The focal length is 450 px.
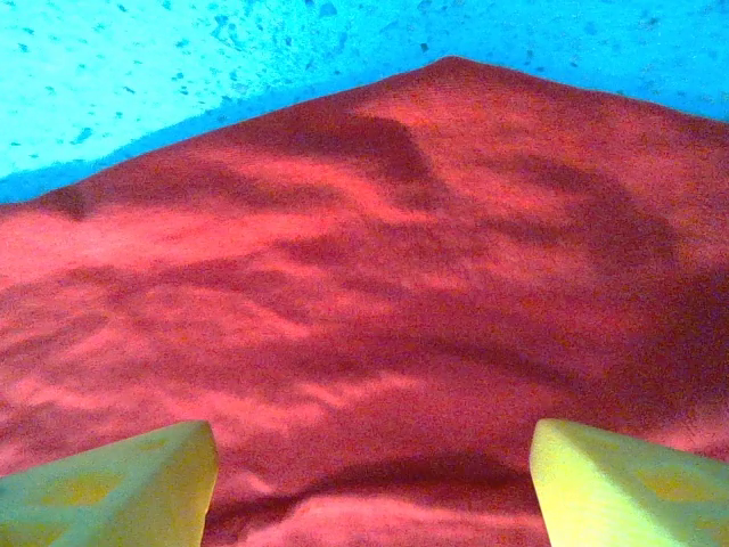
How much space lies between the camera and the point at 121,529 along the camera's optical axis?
0.200 ft

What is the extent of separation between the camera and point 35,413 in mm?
193

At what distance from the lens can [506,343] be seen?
0.446ft

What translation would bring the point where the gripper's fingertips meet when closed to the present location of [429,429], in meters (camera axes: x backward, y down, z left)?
(-0.054, 0.015, -0.020)

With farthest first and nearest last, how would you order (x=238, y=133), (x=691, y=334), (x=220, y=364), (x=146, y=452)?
(x=220, y=364) > (x=238, y=133) > (x=691, y=334) > (x=146, y=452)

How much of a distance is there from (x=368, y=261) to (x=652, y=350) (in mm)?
86

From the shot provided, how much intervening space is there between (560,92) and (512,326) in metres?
0.07

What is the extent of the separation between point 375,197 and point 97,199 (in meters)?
0.11

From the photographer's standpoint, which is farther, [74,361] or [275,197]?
[74,361]

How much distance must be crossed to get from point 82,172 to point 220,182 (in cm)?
6.2

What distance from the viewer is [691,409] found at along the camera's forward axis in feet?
0.41

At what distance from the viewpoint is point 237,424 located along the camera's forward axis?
0.17 meters

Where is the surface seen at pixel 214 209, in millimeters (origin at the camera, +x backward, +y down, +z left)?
(-148, -23, 50)

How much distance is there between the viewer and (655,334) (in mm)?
124

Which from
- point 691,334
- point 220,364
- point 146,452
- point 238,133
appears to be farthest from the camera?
point 220,364

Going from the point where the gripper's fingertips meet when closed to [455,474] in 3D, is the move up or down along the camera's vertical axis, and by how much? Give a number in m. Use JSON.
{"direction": "down", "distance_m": 0.031}

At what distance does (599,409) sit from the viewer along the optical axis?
131 millimetres

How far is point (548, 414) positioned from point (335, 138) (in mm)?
106

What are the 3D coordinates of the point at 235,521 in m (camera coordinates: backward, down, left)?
(-0.174, 0.096, 0.052)

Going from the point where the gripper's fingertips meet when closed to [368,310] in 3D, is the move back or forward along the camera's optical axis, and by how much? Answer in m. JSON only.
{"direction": "forward", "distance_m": 0.052}

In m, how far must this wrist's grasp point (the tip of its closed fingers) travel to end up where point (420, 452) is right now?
0.06

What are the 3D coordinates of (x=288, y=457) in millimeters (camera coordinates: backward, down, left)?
(-163, 66, 28)

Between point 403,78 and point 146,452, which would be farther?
point 403,78

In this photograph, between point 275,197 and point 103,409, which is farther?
point 103,409

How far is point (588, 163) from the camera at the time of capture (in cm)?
11.7

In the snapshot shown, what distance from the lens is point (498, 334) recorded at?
136 mm

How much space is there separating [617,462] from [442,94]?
0.10 metres
